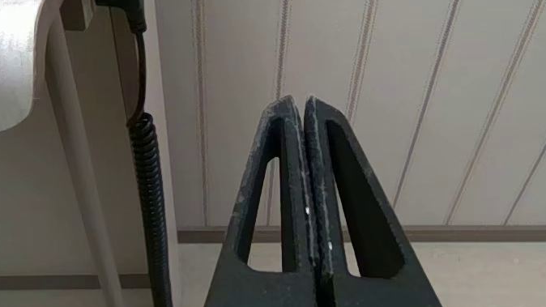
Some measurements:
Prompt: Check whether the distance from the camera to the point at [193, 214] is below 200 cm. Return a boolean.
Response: True

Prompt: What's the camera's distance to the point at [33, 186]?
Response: ~96.8 cm

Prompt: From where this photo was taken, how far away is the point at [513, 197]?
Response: ~110.0 cm

